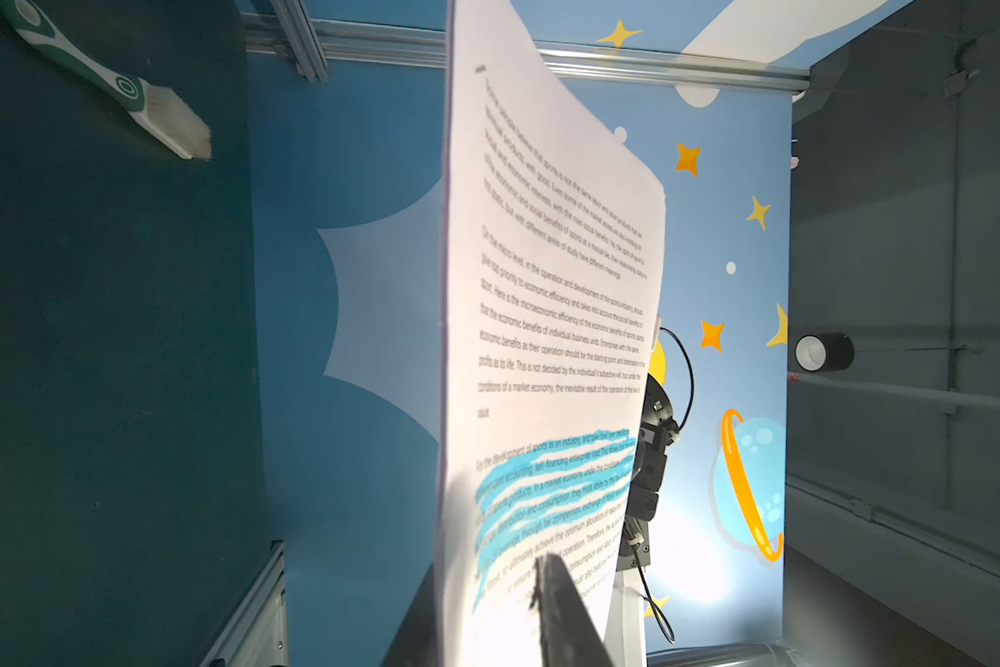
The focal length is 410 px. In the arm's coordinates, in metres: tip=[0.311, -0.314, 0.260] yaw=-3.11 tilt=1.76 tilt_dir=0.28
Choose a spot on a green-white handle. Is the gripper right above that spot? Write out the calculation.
Green-white handle: at (25, 15)
Spot straight below the gripper: left of the picture
Offset right in the picture ~ -0.230 m (measured in the arm's xy plane; from this camera angle, the point appears right of the landing spot)
Offset up in the picture ~ -0.184 m
Picture right, in the arm's axes = (cos(yaw), sin(yaw)) = (cos(-3.11), sin(-3.11)) = (-1.000, -0.032)
Picture up, in the arm's axes = (-sin(yaw), cos(yaw)) = (0.032, -1.000)
Move = offset right * picture right + offset up * picture up = -0.230 * (-1.000, -0.032) + (-0.184) * (0.032, -1.000) = (0.224, 0.191) m
New position = tip + move = (0.311, -0.314) + (0.224, 0.191) = (0.535, -0.123) m
Distance to move = sqrt(0.224**2 + 0.191**2) = 0.294 m
Lined up (within 0.02 m)? 0.294 >= 0.02, so no
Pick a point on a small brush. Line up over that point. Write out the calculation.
Small brush: at (156, 107)
Spot straight below the gripper: left of the picture
Offset right in the picture ~ -0.322 m (measured in the arm's xy plane; from this camera angle, the point appears right of the landing spot)
Offset up in the picture ~ -0.163 m
Picture right, in the arm's axes = (cos(yaw), sin(yaw)) = (cos(-3.11), sin(-3.11)) = (-1.000, -0.032)
Picture up, in the arm's axes = (-sin(yaw), cos(yaw)) = (0.032, -1.000)
Move = offset right * picture right + offset up * picture up = -0.322 * (-1.000, -0.032) + (-0.163) * (0.032, -1.000) = (0.317, 0.173) m
New position = tip + move = (0.311, -0.314) + (0.317, 0.173) = (0.628, -0.141) m
Distance to move = sqrt(0.317**2 + 0.173**2) = 0.361 m
Already lined up (within 0.02 m)? 0.361 >= 0.02, so no
